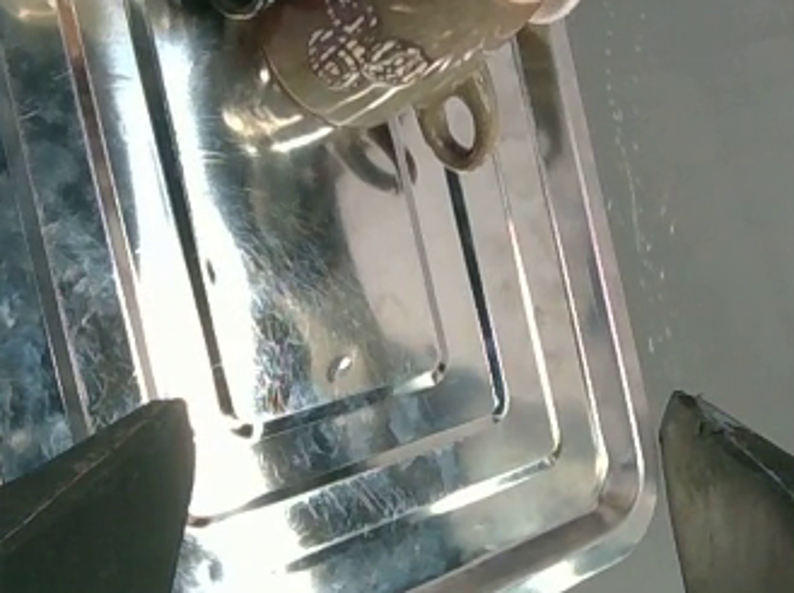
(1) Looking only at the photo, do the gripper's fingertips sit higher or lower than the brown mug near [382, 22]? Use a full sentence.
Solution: The gripper's fingertips are lower in the photo.
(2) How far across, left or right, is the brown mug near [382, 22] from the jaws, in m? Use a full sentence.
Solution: The horizontal offset in the image from the tool tip to the brown mug near [382, 22] is 0.012 metres left.
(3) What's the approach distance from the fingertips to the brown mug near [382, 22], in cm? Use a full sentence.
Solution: Moving straight along its axis, the tool tip reaches the level of the brown mug near [382, 22] after 15.0 centimetres.
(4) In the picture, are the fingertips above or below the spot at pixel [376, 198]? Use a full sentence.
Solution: In the picture, the fingertips are below the spot at pixel [376, 198].
